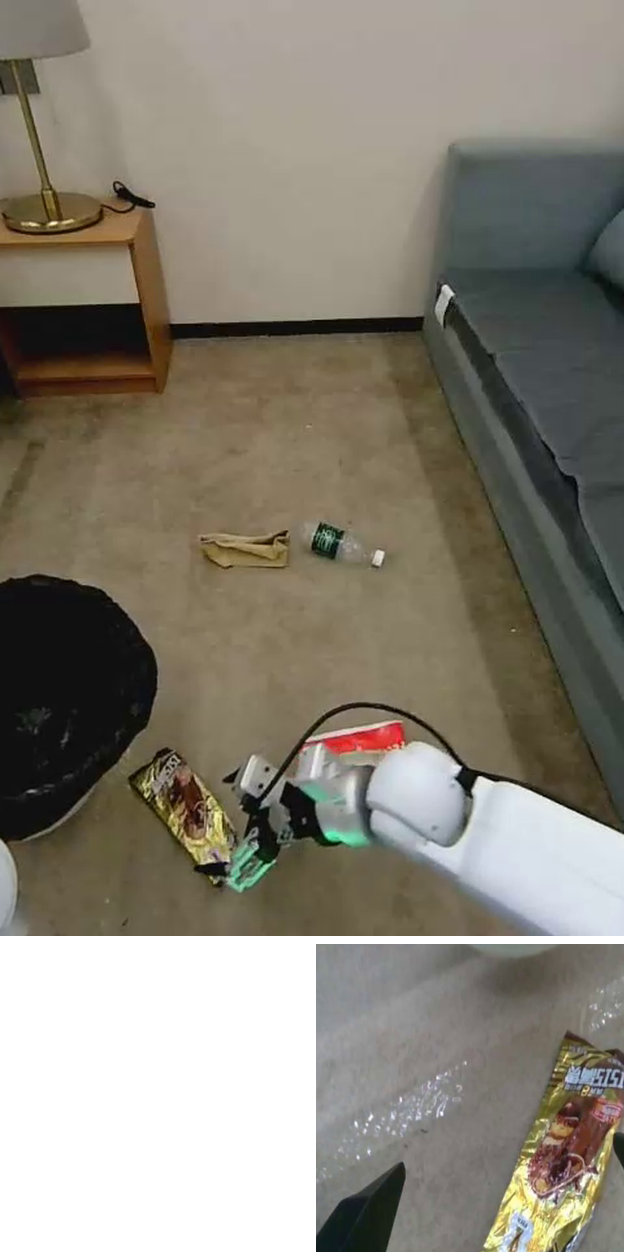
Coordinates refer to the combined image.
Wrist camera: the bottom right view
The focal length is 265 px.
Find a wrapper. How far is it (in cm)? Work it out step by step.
Location: (561, 1162)
Edge pixels: (518, 1157), (599, 1188)
Apparent size = sqrt((599 - 518)^2 + (1188 - 1157)^2) = 87 px
Actual size: about 7.4 cm
Distance from the camera = focal length * actual size / apparent size = 265 * 7.4 / 87 = 22.5 cm
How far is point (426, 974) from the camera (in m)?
0.384
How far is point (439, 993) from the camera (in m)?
0.367
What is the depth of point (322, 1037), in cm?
36.2
